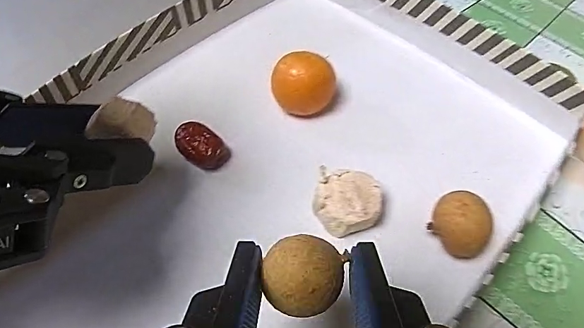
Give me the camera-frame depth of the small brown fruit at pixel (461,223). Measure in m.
It's about 0.166 meters away.
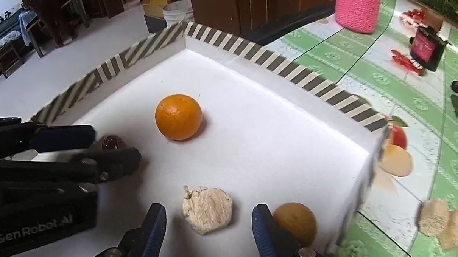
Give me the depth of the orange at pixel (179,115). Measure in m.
It's about 0.158 meters away.
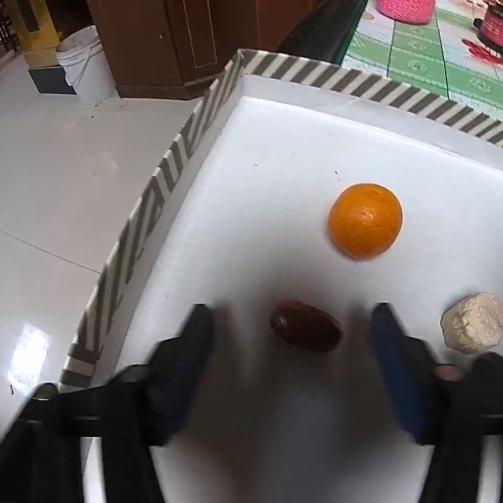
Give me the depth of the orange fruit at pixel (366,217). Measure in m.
It's about 0.131 meters away.
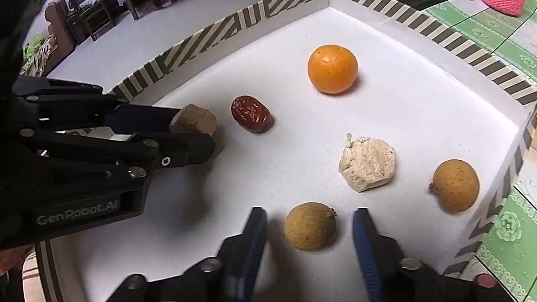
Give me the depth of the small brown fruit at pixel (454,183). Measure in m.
It's about 0.117 meters away.
